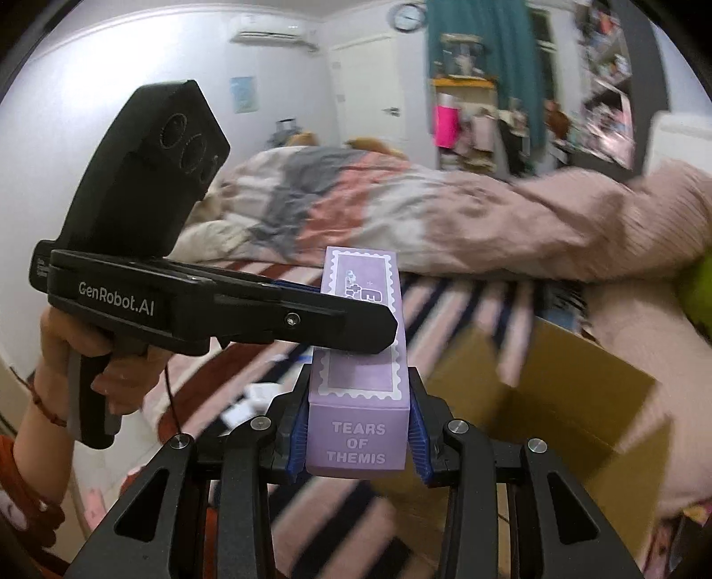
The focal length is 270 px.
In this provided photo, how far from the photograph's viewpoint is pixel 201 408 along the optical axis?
333mm

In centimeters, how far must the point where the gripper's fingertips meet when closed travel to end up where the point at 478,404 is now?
11.5

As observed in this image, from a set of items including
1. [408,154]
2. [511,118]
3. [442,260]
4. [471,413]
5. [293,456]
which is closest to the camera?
[293,456]

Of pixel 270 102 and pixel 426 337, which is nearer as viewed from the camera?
pixel 426 337

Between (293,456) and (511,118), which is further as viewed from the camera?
(511,118)

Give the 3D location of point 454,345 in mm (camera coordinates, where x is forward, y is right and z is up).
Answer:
(397, 152, -64)

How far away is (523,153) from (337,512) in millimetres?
2678

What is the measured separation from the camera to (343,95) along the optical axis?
263.5cm

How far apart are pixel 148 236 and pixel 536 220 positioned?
0.520 meters

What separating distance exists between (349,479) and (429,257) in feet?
1.329

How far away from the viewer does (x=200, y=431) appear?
0.991 ft

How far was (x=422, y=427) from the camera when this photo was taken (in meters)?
0.077

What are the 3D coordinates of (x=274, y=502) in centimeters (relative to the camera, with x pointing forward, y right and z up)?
(23.0, -8.7, -21.4)

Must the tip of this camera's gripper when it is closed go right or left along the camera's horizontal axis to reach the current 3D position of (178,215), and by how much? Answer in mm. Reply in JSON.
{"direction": "left", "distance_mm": 86}

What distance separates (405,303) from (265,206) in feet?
1.626

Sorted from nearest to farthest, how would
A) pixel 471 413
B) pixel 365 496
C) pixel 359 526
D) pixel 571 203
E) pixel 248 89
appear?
pixel 471 413, pixel 359 526, pixel 365 496, pixel 571 203, pixel 248 89

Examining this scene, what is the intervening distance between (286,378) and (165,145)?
35.1cm

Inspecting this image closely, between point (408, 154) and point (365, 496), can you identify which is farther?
point (408, 154)

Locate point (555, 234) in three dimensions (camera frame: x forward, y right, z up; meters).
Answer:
(0.360, 0.336, 0.117)

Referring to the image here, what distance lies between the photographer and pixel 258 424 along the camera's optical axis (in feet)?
0.236

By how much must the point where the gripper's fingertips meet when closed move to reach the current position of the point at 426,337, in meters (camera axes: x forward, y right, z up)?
(0.290, 0.110, -0.016)

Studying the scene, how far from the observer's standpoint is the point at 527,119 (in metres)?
1.669

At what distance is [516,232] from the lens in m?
0.408

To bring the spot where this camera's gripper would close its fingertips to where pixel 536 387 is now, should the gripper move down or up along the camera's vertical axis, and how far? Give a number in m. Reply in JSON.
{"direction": "down", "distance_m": 0.034}

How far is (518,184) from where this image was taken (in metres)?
0.459

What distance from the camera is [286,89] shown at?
2166 mm

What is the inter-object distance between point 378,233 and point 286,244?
239 millimetres
